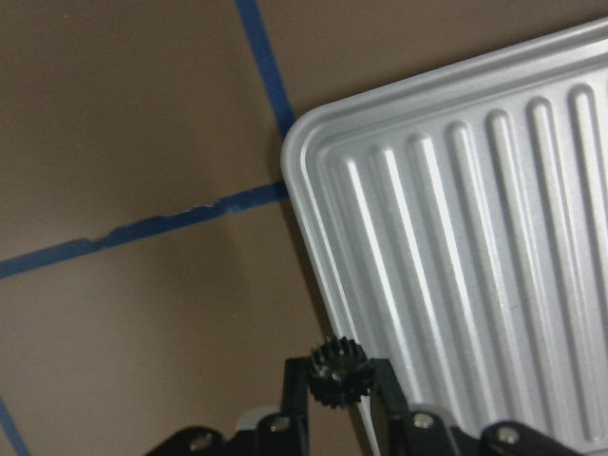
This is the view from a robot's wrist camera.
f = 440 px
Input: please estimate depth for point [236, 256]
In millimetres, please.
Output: About 246 millimetres.
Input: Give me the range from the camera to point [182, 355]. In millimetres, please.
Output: Around 265 millimetres.
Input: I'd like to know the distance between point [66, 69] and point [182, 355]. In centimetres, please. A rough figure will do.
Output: Just about 17 centimetres.
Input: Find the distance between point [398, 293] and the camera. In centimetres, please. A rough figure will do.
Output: Maybe 24 centimetres.
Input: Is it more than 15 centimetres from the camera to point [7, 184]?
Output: Yes.
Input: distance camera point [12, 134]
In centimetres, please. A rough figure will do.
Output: I'd say 24 centimetres.
